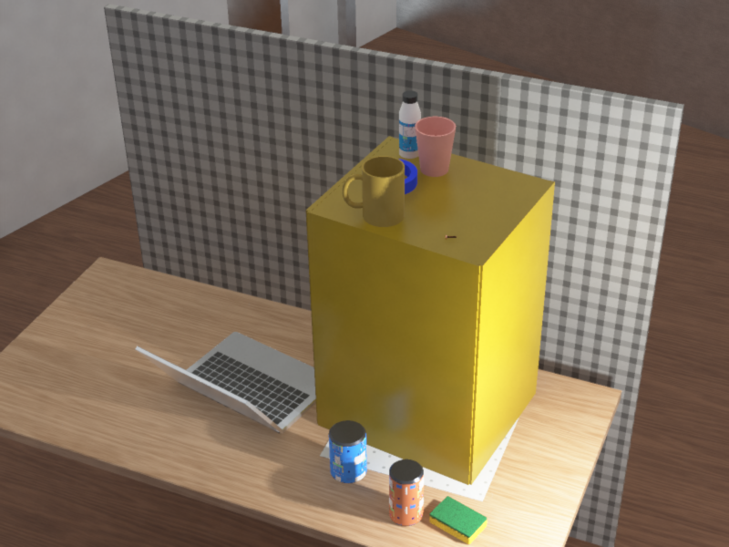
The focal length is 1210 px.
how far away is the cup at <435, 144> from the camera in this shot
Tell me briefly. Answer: Estimated at 2.28 m.
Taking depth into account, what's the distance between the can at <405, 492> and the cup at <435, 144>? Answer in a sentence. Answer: That's roughly 0.66 m.
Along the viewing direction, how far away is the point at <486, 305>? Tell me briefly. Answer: Roughly 2.17 m from the viewpoint.
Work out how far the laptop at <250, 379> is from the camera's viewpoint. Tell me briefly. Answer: About 2.66 m from the camera.
